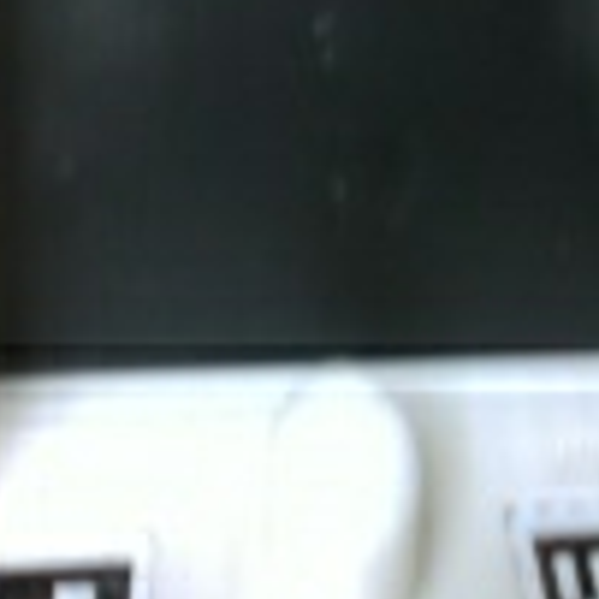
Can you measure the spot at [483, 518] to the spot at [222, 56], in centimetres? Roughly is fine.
5 centimetres or so.
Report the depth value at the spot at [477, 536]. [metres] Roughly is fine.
Depth: 0.13 metres.
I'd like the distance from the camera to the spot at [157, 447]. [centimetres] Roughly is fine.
14 centimetres.
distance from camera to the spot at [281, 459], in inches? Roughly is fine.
5 inches or so.
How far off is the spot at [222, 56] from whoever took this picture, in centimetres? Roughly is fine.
Approximately 12 centimetres.
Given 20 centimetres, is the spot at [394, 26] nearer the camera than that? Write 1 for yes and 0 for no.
1
